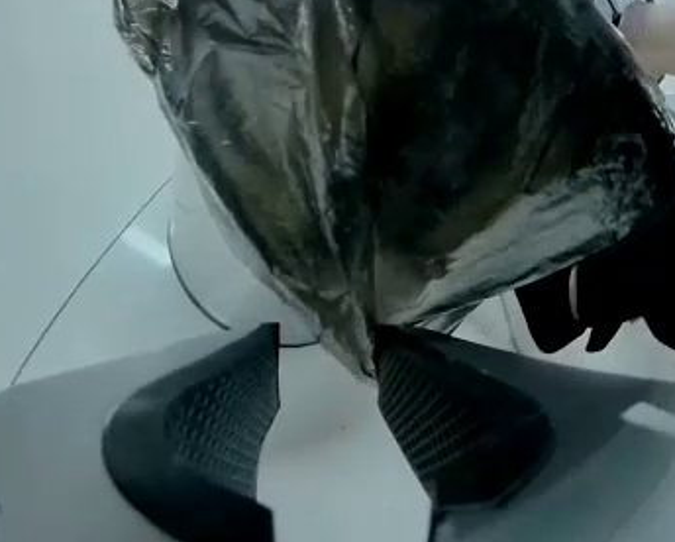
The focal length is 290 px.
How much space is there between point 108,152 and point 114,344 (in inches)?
8.09

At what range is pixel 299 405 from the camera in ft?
0.92

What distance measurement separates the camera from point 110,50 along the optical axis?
0.941ft

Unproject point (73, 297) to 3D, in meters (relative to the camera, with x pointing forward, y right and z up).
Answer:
(0.212, -0.225, -0.037)

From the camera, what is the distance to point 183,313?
257mm

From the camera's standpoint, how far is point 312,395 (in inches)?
11.40

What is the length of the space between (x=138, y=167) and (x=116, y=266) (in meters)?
0.12

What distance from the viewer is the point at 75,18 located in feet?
0.86

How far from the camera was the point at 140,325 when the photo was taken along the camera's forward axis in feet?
0.78

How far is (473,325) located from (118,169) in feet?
1.64

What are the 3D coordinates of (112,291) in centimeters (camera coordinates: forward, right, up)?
(23.1, -19.7, -2.8)

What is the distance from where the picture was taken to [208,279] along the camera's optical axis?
0.878ft

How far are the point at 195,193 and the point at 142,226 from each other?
0.07 metres

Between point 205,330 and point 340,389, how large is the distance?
0.14 meters

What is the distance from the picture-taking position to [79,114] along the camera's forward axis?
248mm

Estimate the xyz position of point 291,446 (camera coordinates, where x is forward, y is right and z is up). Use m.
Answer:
(0.266, -0.040, -0.162)

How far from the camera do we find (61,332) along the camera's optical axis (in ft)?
0.66

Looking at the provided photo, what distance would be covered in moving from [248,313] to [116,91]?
331 millimetres
